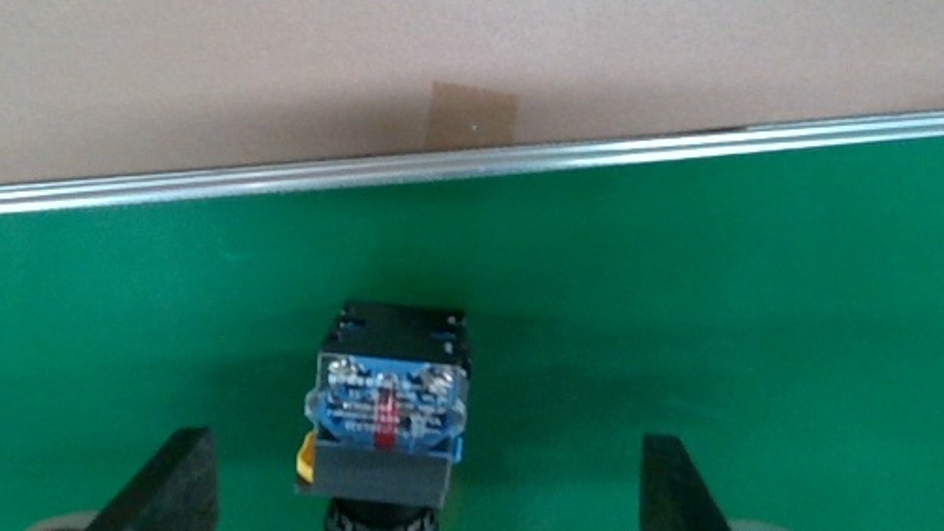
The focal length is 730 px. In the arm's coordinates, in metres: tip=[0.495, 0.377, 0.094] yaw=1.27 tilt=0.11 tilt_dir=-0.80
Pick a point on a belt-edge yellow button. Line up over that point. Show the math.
Belt-edge yellow button: pixel (387, 455)
Going straight down, the gripper lands at: (435, 451)
Error right in the picture ≈ -0.010 m
Error up in the picture ≈ 0.002 m
Picture right, in the arm's axes = (cos(yaw), sin(yaw)) = (cos(1.27), sin(1.27)) = (0.296, 0.955)
Picture up, in the arm's axes = (-sin(yaw), cos(yaw)) = (-0.955, 0.296)
Move = error right × picture right + error up × picture up = -0.010 × (0.296, 0.955) + 0.002 × (-0.955, 0.296) = (-0.005, -0.009) m
Target = tip + move = (0.495, 0.377) + (-0.005, -0.009) = (0.490, 0.368) m
Distance to move = √((-0.005)² + (-0.009)²) = 0.010 m
Lined up before the move (within 0.02 m)? 0.010 < 0.02, so yes
